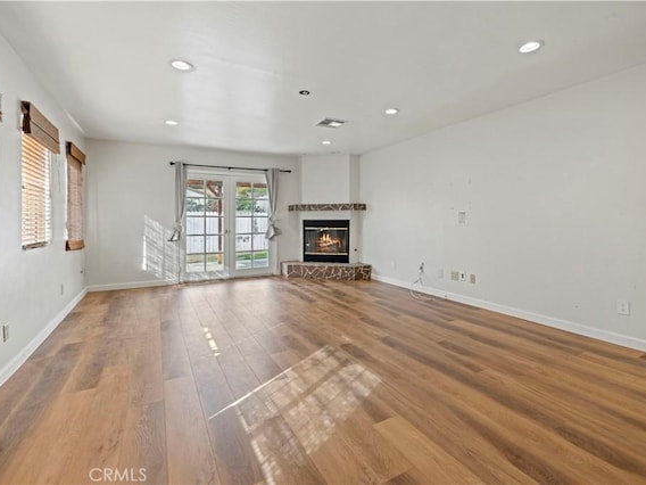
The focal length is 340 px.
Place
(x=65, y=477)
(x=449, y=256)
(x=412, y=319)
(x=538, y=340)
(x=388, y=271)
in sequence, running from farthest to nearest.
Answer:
(x=388, y=271) > (x=449, y=256) > (x=412, y=319) > (x=538, y=340) > (x=65, y=477)

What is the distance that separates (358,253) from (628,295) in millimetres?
4318

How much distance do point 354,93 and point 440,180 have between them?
200cm

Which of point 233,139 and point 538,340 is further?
point 233,139

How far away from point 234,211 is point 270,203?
2.31 feet

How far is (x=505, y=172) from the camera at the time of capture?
12.8 feet

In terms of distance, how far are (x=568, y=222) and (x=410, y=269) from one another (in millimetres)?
2470

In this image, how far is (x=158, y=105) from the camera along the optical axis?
389 centimetres

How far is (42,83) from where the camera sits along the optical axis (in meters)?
3.32

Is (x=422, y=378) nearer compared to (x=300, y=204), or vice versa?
(x=422, y=378)

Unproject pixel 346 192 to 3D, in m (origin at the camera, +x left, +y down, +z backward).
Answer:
(-0.47, -0.98, -6.61)

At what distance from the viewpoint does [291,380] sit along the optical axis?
2340 millimetres

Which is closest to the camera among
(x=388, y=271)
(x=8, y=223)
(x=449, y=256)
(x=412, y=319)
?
(x=8, y=223)

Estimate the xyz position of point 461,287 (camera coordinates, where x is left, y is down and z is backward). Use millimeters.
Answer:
(-1889, 613, -4501)

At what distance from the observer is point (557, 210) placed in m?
3.39

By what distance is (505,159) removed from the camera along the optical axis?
389cm

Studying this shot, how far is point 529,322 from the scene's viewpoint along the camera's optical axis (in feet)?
11.7

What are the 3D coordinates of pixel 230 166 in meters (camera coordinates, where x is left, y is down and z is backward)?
(1.75, -1.44, -6.45)

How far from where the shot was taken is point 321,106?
153 inches

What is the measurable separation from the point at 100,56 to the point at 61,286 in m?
2.64

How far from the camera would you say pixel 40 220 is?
3.34m

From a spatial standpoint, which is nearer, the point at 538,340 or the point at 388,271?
the point at 538,340

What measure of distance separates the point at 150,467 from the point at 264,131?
14.2 ft
